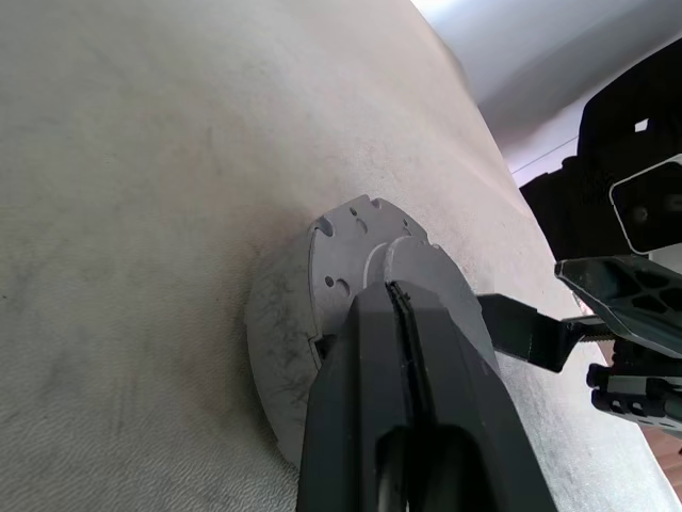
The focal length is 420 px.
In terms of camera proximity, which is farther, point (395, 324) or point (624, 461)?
point (624, 461)

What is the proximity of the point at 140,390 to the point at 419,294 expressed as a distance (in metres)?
0.062

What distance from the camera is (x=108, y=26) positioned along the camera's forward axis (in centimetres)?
13.1

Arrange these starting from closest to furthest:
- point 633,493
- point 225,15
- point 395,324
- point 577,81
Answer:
point 395,324 < point 225,15 < point 633,493 < point 577,81

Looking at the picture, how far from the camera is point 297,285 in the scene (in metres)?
0.099

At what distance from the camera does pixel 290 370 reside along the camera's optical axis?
0.312 feet

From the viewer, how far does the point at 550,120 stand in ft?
2.719

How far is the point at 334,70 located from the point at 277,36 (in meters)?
0.047

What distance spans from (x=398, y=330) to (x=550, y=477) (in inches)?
7.23

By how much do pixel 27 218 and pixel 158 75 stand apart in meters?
0.072

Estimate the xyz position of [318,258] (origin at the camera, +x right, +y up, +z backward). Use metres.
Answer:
(-0.005, 0.000, -0.101)

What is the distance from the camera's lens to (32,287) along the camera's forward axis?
0.083 metres

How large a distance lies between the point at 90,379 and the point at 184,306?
27 mm

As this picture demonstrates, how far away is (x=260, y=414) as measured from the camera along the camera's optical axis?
0.106 metres

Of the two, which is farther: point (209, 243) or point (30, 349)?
point (209, 243)

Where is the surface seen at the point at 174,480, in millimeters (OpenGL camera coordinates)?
(-34, -46, -86)

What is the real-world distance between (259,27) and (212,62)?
58mm

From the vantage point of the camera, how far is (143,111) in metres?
0.125

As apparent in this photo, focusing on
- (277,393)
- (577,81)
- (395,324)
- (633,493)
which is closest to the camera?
(395,324)

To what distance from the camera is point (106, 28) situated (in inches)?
5.11

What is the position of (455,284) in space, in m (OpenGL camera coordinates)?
(0.038, -0.008, -0.140)

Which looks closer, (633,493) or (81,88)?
(81,88)

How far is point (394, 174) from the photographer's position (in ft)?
0.815
